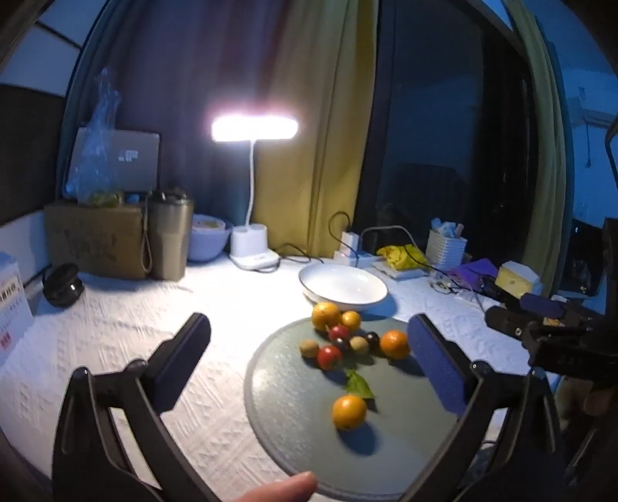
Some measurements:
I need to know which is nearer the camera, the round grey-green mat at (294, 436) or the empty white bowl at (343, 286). round grey-green mat
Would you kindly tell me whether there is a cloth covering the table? Yes, a white textured cloth covers the table.
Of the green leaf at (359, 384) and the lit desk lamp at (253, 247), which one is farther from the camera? lit desk lamp
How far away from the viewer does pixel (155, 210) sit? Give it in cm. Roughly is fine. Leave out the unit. 33
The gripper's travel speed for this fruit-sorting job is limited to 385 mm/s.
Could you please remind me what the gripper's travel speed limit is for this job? 385 mm/s
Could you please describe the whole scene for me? A table with a white textured cloth stands in front of curtains and a dark window, with a gripper's two jaws reaching in from the lower edge. A round mat holds several small orange, red, dark and tan fruit-like items and a green leaf, with a white dish just behind it. Further back are a lit lamp, a metal tumbler, a cardboard box and various other small items.
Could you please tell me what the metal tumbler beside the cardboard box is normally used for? Holding drinks
